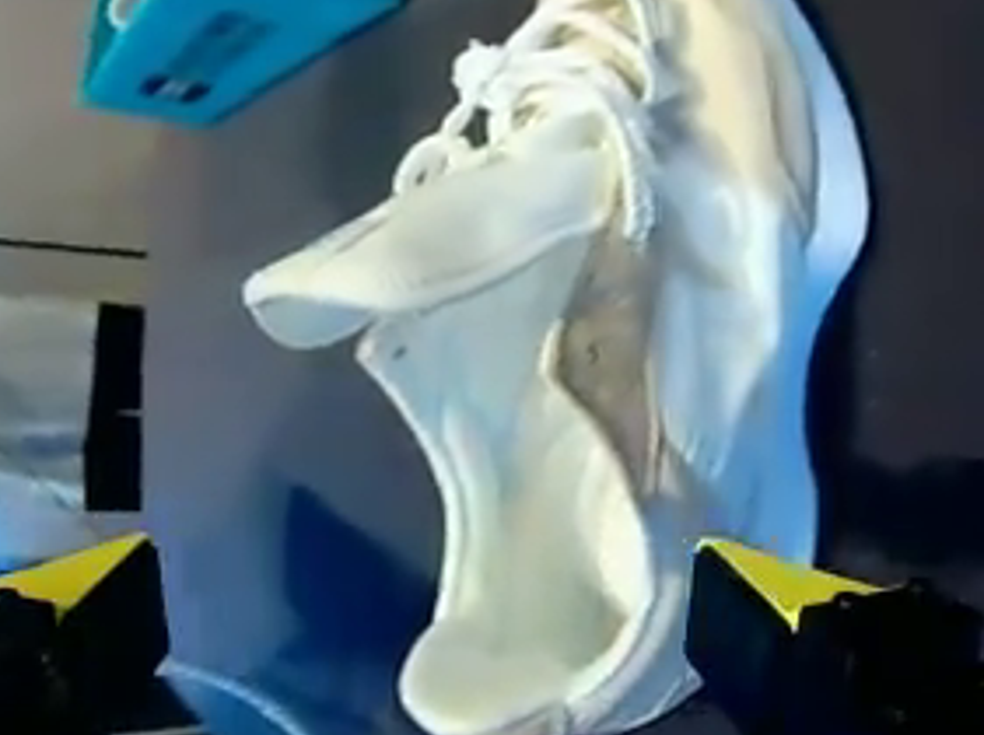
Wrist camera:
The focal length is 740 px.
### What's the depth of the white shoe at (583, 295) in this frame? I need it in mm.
160 millimetres

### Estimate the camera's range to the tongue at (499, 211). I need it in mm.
158 millimetres

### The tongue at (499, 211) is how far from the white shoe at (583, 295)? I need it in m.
0.026 metres

